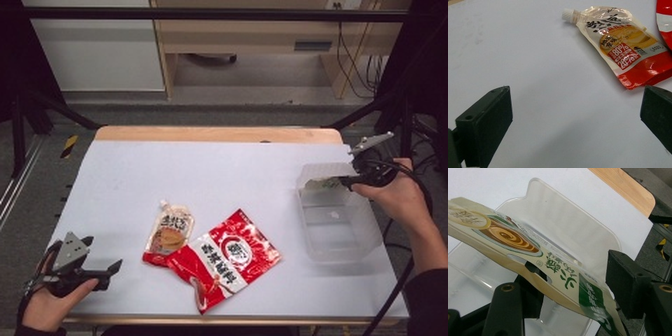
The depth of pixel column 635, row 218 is 292 millimetres.
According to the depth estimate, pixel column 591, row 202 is 278 millimetres from the camera.
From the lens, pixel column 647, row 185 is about 1211 millimetres away.
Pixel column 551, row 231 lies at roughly 209 millimetres from the camera.
